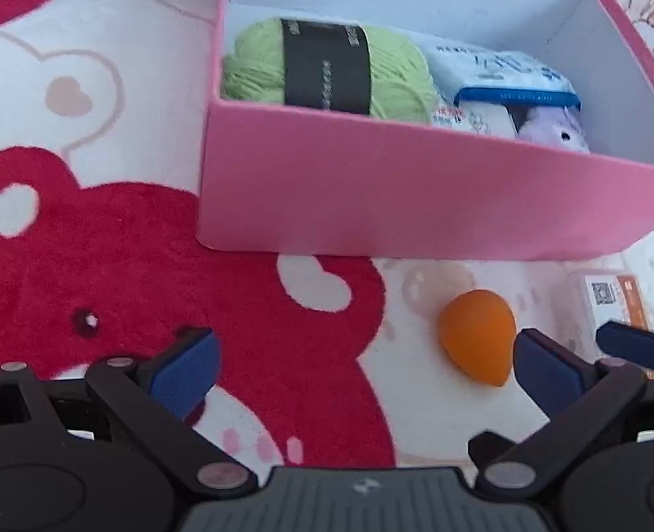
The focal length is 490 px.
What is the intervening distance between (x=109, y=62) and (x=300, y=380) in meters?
0.224

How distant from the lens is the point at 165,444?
0.071m

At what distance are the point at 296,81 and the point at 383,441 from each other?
0.578 feet

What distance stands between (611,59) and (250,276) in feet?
0.991

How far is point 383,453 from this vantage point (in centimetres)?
22.4

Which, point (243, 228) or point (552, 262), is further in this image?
point (552, 262)

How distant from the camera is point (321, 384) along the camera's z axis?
0.758 feet

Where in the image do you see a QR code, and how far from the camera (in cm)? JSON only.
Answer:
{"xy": [608, 301], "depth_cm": 26.4}

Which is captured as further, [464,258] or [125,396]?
[464,258]

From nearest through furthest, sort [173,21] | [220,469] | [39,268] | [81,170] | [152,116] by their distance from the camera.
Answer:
1. [220,469]
2. [39,268]
3. [81,170]
4. [152,116]
5. [173,21]

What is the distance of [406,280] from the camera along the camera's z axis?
27.0 centimetres

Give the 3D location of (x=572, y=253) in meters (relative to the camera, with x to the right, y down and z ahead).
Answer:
(0.162, -0.006, 0.294)

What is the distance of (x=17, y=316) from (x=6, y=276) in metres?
0.022

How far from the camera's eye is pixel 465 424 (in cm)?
24.1

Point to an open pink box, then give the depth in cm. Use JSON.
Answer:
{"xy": [425, 202], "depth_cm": 21.4}

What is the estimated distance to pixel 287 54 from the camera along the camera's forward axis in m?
0.216

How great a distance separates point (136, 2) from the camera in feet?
0.958

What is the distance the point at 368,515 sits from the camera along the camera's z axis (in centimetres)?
5.7

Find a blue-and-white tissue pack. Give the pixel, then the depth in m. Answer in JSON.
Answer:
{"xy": [503, 78], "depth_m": 0.300}

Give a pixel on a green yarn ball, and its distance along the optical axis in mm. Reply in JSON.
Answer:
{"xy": [327, 68], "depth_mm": 218}

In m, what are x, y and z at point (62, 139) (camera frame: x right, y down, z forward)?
(-0.151, -0.067, 0.241)

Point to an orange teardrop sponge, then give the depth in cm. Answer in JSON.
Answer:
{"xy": [477, 337], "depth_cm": 23.9}

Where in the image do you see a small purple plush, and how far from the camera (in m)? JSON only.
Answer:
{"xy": [556, 130], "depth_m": 0.291}
